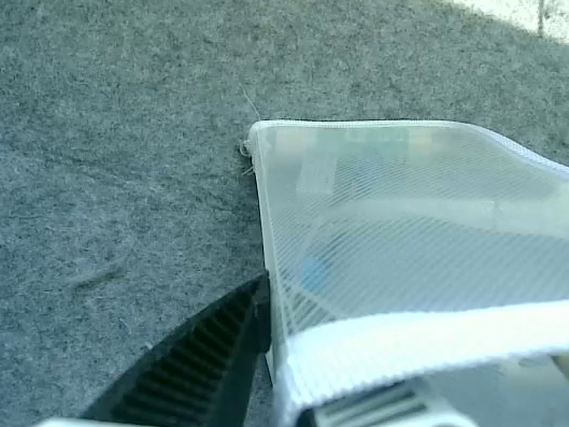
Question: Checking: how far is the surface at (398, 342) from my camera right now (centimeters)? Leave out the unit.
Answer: 10

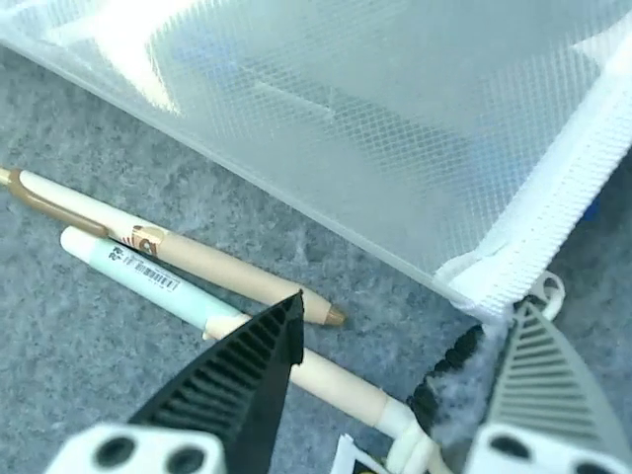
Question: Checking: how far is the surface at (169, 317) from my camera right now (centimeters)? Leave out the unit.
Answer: 17

